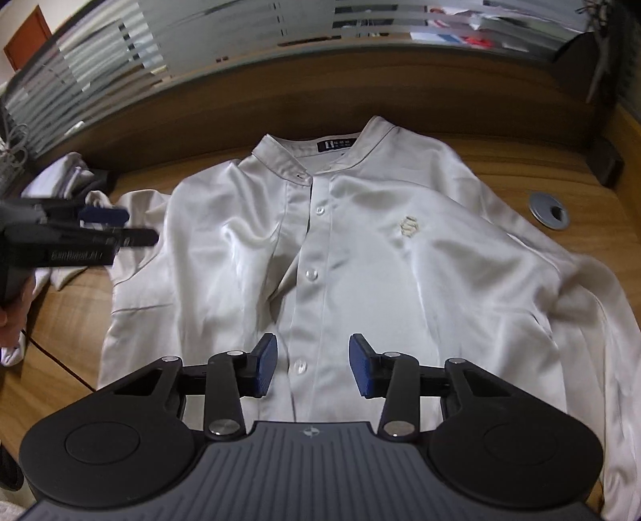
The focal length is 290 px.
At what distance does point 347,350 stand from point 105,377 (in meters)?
0.275

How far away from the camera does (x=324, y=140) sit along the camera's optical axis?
0.396 meters

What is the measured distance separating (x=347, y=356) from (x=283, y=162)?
0.261m

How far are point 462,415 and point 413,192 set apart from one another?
276 mm

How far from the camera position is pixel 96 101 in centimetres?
37.1

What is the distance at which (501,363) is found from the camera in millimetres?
203

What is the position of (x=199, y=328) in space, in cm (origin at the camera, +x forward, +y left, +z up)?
(27.8, 11.3, -5.7)

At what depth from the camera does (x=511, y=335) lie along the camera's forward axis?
20.8cm

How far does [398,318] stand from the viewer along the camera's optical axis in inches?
9.83

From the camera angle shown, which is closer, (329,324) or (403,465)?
(403,465)

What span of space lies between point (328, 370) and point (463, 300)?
0.438ft

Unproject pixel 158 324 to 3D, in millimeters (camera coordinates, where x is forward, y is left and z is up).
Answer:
(291, 168, -59)

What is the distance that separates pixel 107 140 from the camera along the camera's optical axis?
1.397 ft

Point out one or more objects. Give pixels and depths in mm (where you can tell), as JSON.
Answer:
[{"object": "low dark wooden back panel", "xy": [320, 95], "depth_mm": 355}, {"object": "round grey cable grommet", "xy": [549, 210]}, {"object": "orange-brown door", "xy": [26, 33]}]

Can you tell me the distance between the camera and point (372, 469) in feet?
0.145

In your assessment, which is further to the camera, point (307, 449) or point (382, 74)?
point (382, 74)

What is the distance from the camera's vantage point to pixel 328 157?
380 millimetres

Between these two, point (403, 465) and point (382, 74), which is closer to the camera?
point (403, 465)
